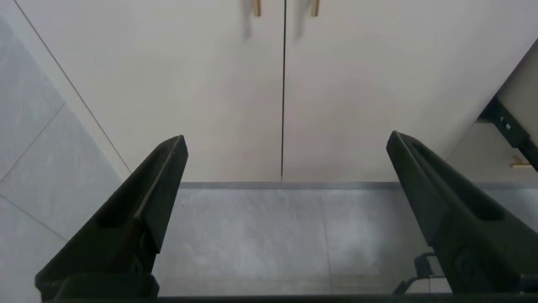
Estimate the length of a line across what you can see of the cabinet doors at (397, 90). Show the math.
Actual span ~ 39.1 cm
Edge pixels: (285, 90), (497, 90)
Span in pixels = 497 - 285 = 212 px
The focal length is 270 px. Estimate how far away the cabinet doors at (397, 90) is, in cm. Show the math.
Distance = focal length * actual span / span in pixels = 270 * 39.1 / 212 = 49.8 cm
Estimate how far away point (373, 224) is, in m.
0.732
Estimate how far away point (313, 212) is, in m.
0.757
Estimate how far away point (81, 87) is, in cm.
47.6
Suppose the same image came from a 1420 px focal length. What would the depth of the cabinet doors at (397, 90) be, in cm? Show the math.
Distance = focal length * actual span / span in pixels = 1420 * 39.1 / 212 = 261.9 cm
